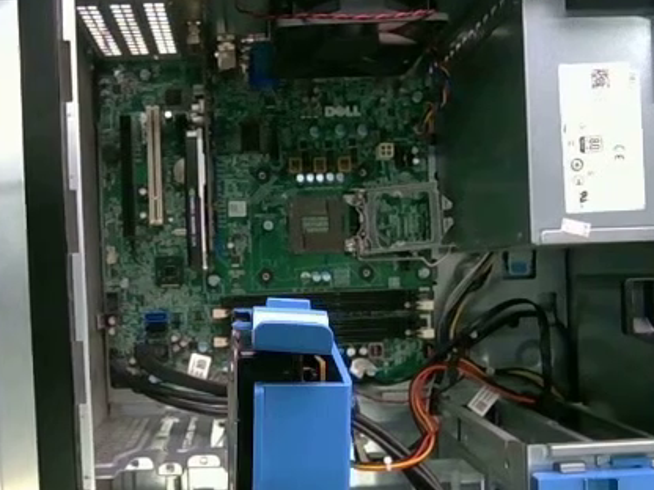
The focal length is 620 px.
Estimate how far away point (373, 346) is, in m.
0.46
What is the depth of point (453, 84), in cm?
42.3
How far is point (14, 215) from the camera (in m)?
0.48
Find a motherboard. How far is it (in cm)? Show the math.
Location: (249, 192)
Opposite edges: (103, 220), (443, 211)
Apparent size = √((443 − 103)² + (220 − 211)²) = 340 px
Real size ≈ 24.7 cm
Depth = focal length × real size ÷ apparent size = 620 × 24.7 ÷ 340 = 45.0 cm
